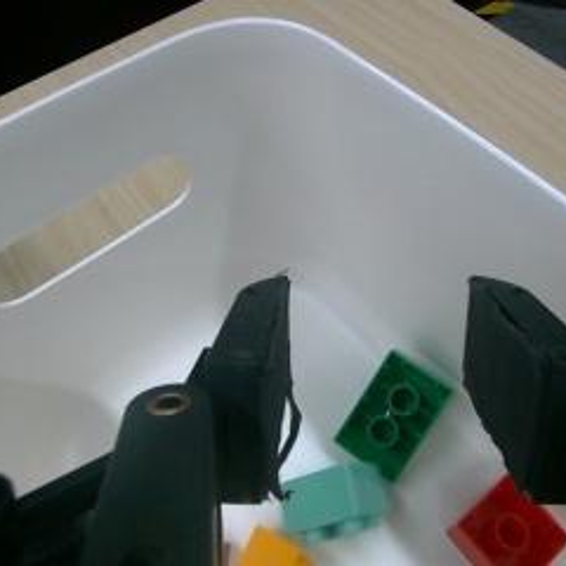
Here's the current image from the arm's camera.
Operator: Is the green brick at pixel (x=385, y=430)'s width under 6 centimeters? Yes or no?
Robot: Yes.
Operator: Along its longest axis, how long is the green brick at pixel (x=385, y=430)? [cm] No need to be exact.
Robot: Roughly 5 centimeters.
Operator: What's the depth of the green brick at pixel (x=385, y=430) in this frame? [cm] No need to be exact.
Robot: Roughly 22 centimeters.
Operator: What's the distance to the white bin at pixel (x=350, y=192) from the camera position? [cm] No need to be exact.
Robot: Roughly 19 centimeters.
